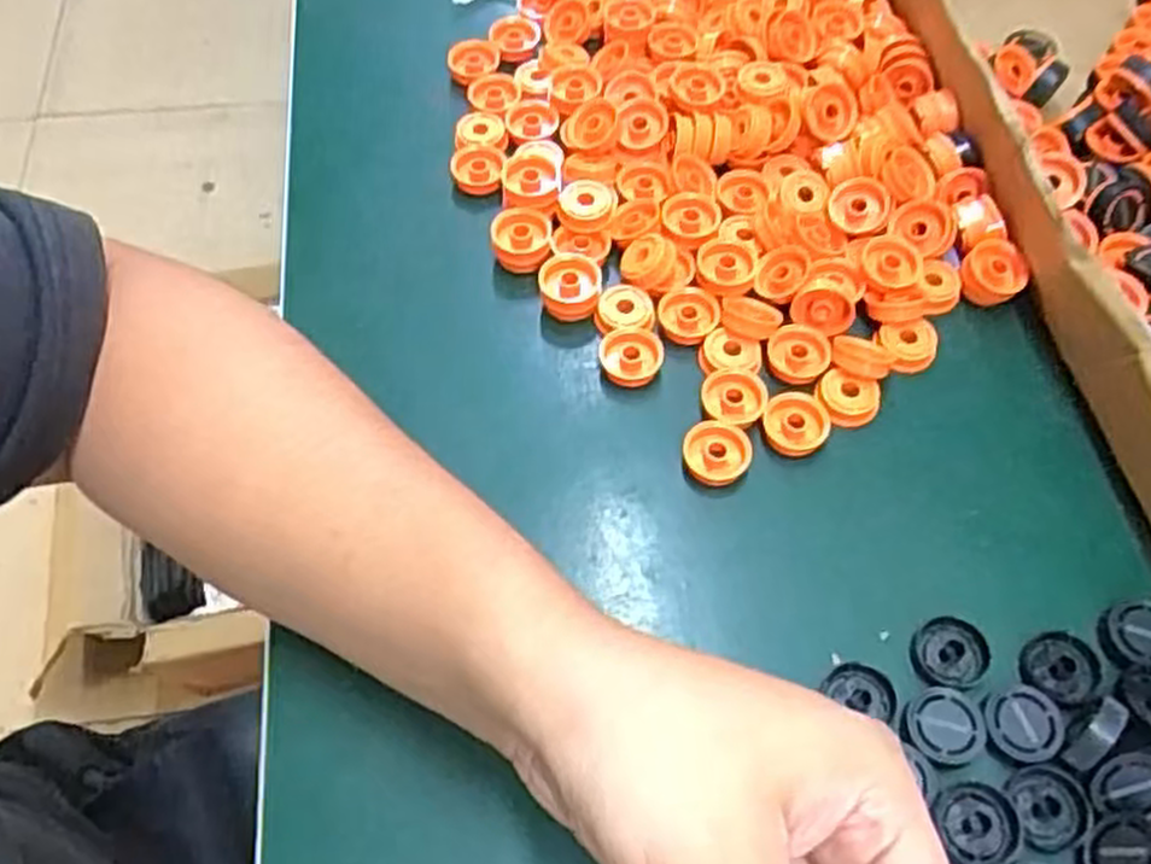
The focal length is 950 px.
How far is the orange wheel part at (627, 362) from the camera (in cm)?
39.3
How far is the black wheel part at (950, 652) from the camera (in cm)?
33.1
